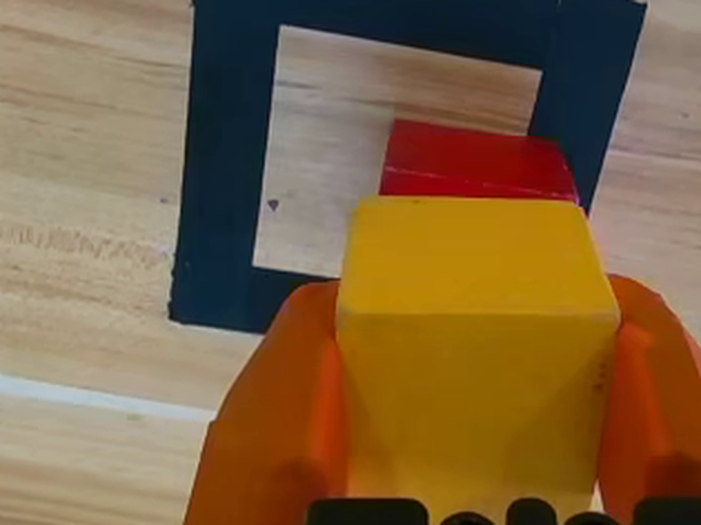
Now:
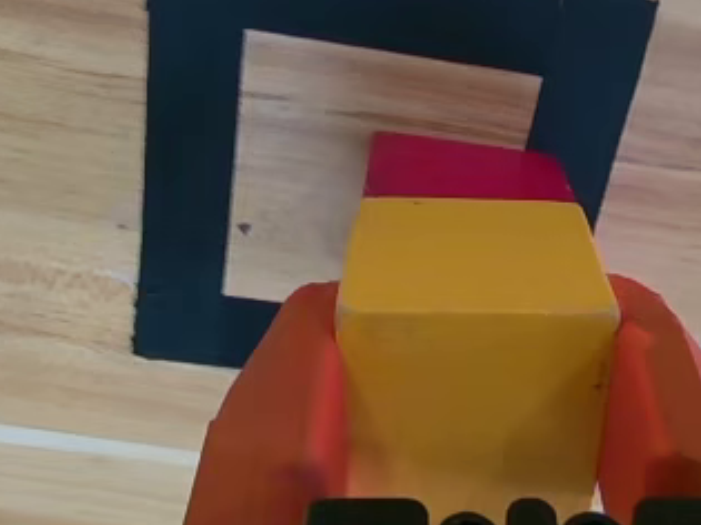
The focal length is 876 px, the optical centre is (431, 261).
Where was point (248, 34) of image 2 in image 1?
[282, 29]
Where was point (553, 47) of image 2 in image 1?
[552, 44]
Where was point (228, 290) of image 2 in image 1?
[257, 261]
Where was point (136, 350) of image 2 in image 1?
[172, 315]
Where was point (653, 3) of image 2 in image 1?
[642, 6]
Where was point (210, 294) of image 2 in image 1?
[241, 265]
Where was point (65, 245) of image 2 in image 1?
[113, 217]
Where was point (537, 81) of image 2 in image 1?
[537, 74]
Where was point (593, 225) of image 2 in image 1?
[588, 212]
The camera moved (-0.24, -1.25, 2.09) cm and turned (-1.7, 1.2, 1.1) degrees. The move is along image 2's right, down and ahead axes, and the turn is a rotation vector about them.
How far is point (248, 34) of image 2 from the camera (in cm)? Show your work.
Same point in image 1: (282, 29)
Lens distortion: small
Corrected for the turn = (282, 29) rotated by (1.7, -1.2, -1.1) degrees = (257, 3)
Disparity in y = 3 − 34 = -31 px
Pixels from centre = 3 − 261 = -258 px
Depth = (focal length × move down − pixels from centre × move ahead) ÷ disparity = (876 × (-1.25) − (-258) × 2.09) ÷ (-31) = (-1095 − (-539.22)) ÷ (-31) = -555.78 ÷ (-31) = 17.9 cm
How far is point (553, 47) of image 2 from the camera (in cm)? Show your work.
Same point in image 1: (552, 44)
Lens distortion: small
Corrected for the turn = (552, 44) rotated by (1.7, -1.2, -1.1) degrees = (530, 15)
Disparity in y = 15 − 47 = -32 px
Pixels from centre = 15 − 261 = -246 px
Depth = (focal length × move down − pixels from centre × move ahead) ÷ disparity = (876 × (-1.25) − (-246) × 2.09) ÷ (-32) = (-1095 − (-514.14)) ÷ (-32) = -580.86 ÷ (-32) = 18.2 cm
